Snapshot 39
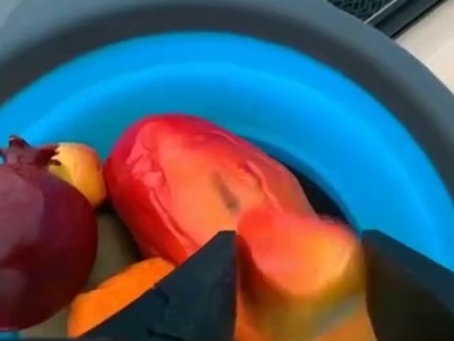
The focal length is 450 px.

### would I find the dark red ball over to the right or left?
Left.

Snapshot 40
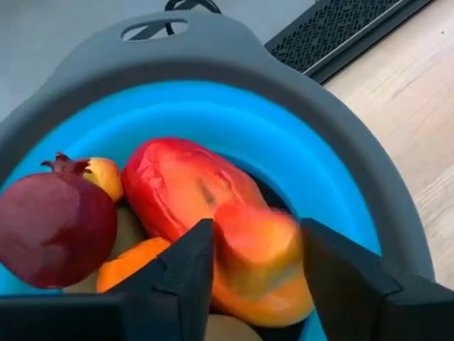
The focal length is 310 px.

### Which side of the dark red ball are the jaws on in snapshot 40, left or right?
Right.

